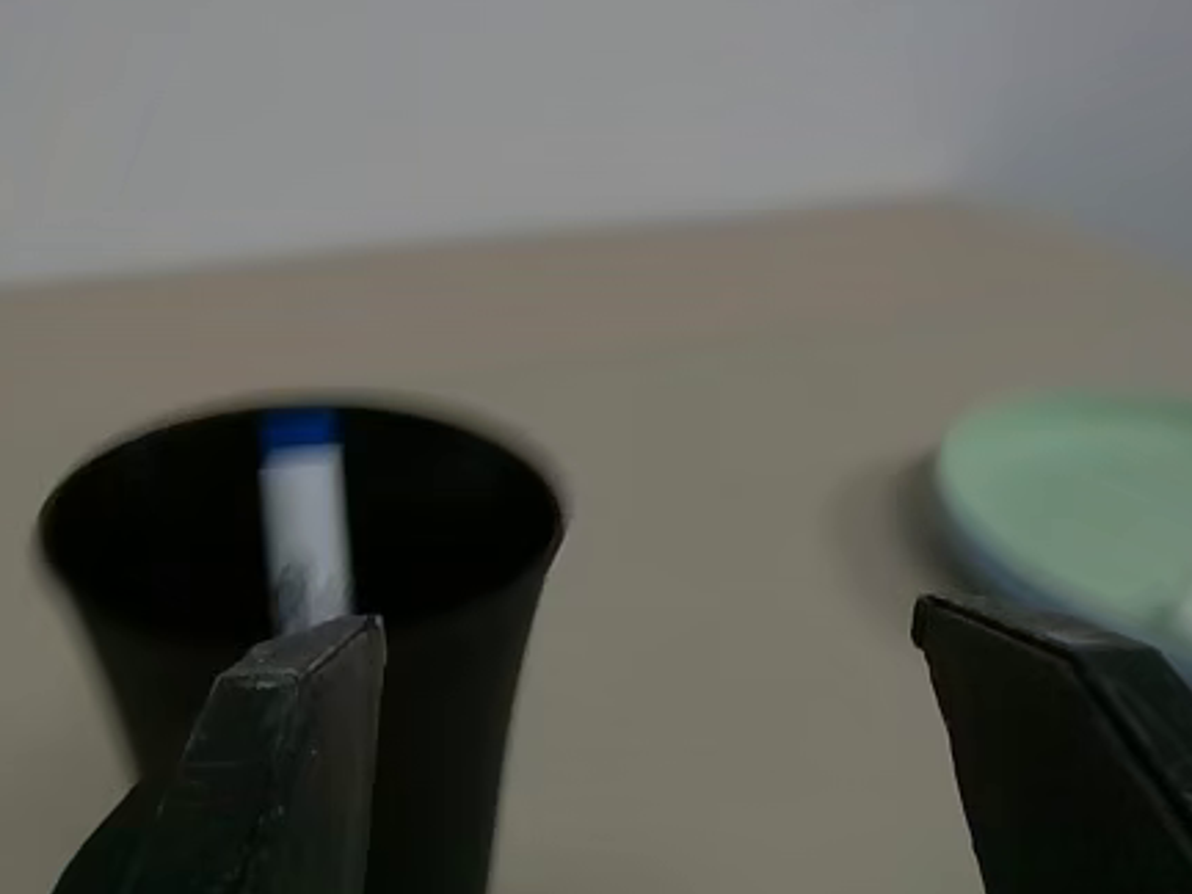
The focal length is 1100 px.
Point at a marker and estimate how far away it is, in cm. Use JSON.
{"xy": [302, 437], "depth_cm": 19.5}
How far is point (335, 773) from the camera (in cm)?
8.1
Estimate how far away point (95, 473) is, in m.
0.18
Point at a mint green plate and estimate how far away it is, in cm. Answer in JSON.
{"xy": [1165, 498], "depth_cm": 43.3}
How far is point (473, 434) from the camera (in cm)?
19.7
